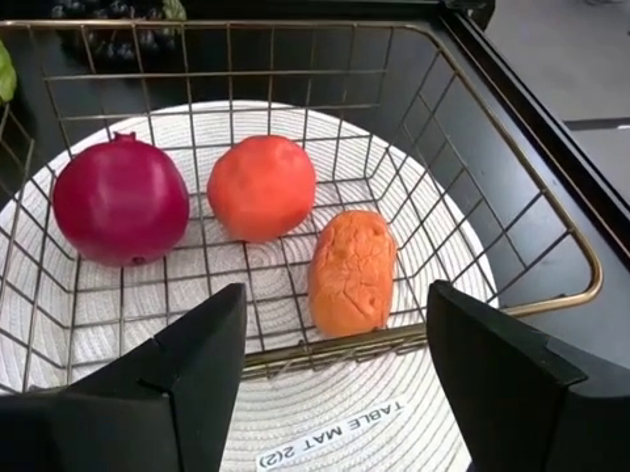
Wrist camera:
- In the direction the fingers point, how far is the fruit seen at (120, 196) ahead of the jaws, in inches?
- roughly 5.6in
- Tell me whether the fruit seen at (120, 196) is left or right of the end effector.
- left
